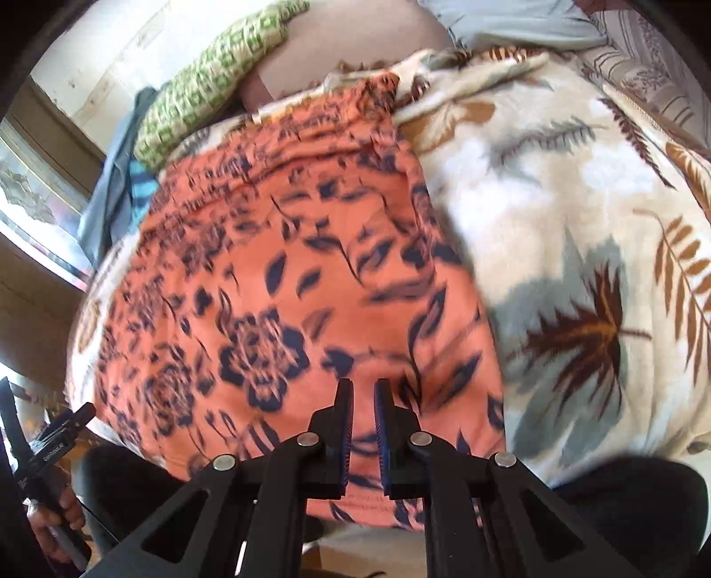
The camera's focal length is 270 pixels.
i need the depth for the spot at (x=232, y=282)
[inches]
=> 7.9 in
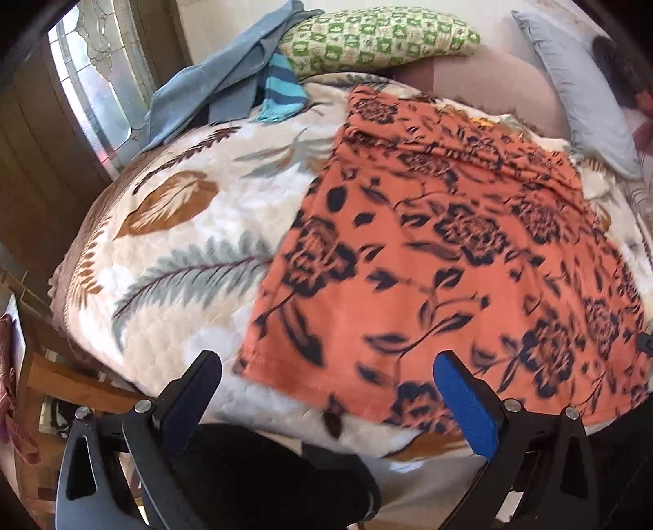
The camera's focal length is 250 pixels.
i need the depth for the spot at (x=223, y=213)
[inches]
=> 9.5 in
